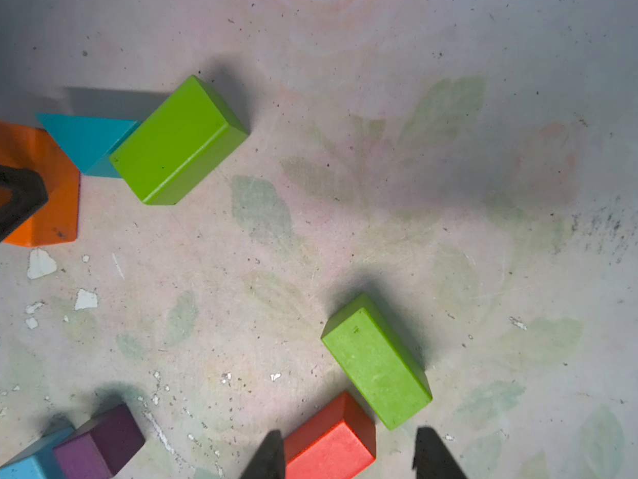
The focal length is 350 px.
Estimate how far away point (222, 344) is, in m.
0.219
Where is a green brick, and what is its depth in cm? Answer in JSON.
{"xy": [370, 353], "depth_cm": 18.2}
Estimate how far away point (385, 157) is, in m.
0.199
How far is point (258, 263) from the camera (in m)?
0.212
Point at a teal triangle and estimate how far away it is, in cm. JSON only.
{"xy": [87, 137], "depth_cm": 17.9}
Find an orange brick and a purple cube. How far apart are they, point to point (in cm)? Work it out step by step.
Orange brick: pixel (18, 146), depth ≈ 18.5 cm
Purple cube: pixel (94, 454), depth ≈ 20.1 cm
Gap in the image plane ≈ 16.5 cm
Depth gap = 20.1 - 18.5 = 1.6 cm
Distance = sqrt(gap in the image plane^2 + depth gap^2) = sqrt(16.5^2 + 1.6^2) = 16.6 cm
